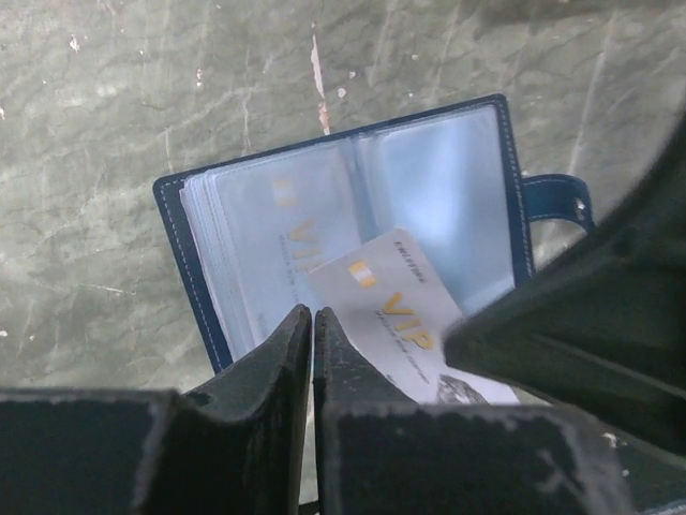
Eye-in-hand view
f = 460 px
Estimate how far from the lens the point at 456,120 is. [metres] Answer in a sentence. Seen from the camera, the point at 456,120 lies at a depth of 0.209 metres.
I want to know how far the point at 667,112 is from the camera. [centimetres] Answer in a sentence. From the lens, the point at 667,112 is about 23.2 centimetres away.
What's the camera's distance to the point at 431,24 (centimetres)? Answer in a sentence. Looking through the camera, the point at 431,24 is about 20.1 centimetres away.
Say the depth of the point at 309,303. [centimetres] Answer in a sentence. The point at 309,303 is at a depth of 20.9 centimetres.
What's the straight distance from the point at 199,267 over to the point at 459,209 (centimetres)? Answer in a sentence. The point at 199,267 and the point at 459,209 sit about 12.0 centimetres from each other.
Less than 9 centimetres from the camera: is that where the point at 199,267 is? No
